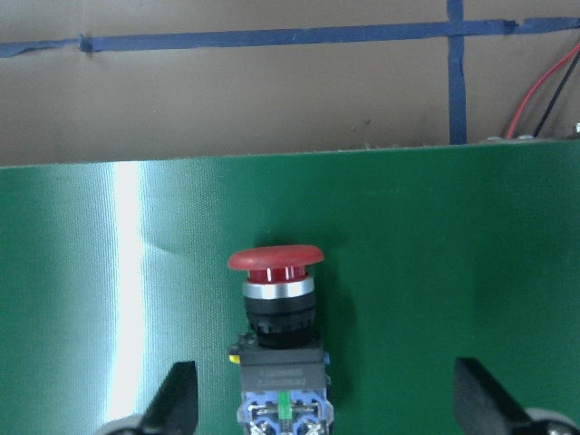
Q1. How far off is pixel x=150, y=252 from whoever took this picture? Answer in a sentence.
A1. That's 20 cm.

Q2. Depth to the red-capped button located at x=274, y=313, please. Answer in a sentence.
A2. The camera is 17 cm from the red-capped button located at x=274, y=313.

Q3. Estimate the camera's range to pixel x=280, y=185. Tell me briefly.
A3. 20 cm or so.

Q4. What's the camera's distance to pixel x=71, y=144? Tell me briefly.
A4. About 28 cm.

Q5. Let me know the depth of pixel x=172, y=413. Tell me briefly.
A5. Looks like 12 cm.

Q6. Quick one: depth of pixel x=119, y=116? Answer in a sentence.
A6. That's 27 cm.

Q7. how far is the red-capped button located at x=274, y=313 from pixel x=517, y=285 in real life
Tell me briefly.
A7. roughly 11 cm

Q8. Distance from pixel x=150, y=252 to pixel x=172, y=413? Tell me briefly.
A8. Roughly 10 cm in a straight line.

